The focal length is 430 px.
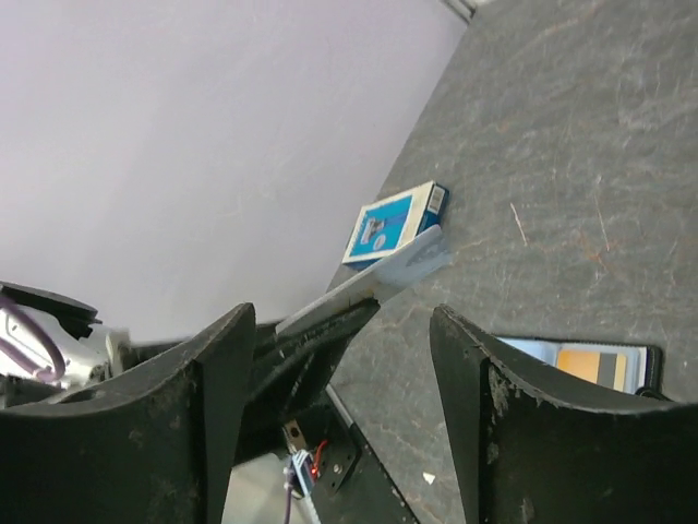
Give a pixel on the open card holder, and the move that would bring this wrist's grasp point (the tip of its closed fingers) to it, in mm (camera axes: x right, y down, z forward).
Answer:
[652, 367], offset (214, 54, 144)

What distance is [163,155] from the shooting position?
730 millimetres

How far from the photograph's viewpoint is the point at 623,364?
0.308 metres

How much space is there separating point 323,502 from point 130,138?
2.074 ft

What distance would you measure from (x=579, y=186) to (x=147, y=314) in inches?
28.40

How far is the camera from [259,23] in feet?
2.400

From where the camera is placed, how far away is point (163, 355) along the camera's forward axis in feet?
0.330

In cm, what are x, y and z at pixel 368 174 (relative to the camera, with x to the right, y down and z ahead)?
(4.2, -18.0, 86.2)

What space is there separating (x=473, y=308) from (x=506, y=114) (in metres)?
0.280

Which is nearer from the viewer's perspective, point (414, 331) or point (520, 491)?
point (520, 491)

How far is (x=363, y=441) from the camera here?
527 mm

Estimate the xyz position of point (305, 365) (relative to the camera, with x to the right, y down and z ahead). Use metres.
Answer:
(-0.021, 0.052, 0.221)

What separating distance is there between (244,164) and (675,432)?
793 millimetres

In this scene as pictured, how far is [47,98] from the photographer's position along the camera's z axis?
2.144ft

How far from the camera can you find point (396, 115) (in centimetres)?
85.5

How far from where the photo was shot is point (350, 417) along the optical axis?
57.6 centimetres

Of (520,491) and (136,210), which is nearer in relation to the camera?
(520,491)

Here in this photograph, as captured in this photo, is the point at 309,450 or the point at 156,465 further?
the point at 309,450
